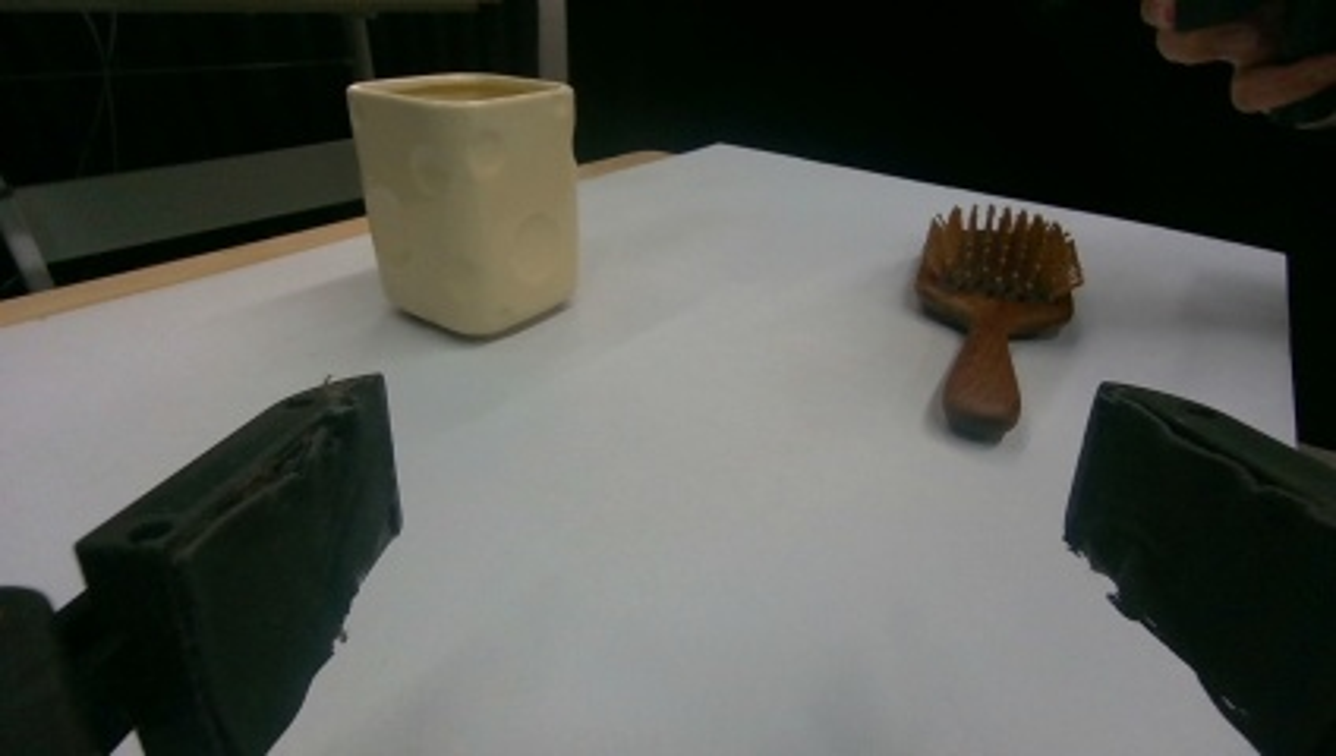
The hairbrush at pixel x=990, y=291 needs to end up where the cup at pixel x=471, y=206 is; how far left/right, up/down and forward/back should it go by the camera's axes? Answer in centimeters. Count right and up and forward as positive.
-25.9, 2.7, -7.5
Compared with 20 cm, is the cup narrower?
Yep.
